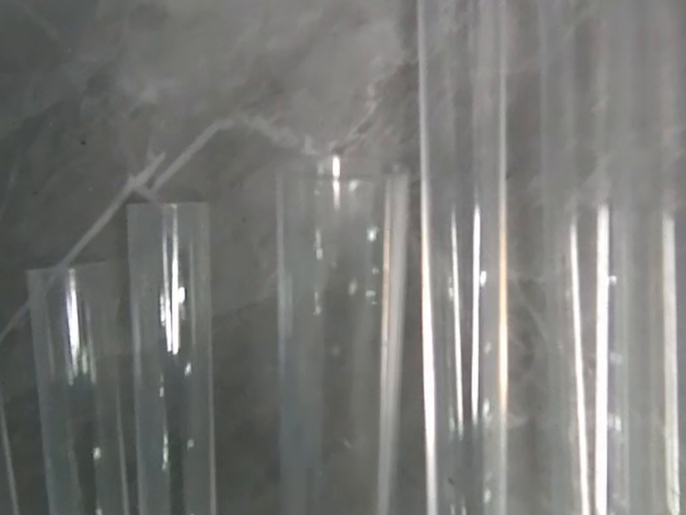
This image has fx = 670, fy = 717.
Range to point [447, 228] in centimeters?

Estimated at 12.6 centimetres.

Could you estimate how far point [365, 323] is from the camera in centimeters?

The depth is 13.0 centimetres.

I want to know how far point [664, 247] is from point [447, 228]. I need it in centimeters.

Roughly 3.9 centimetres.

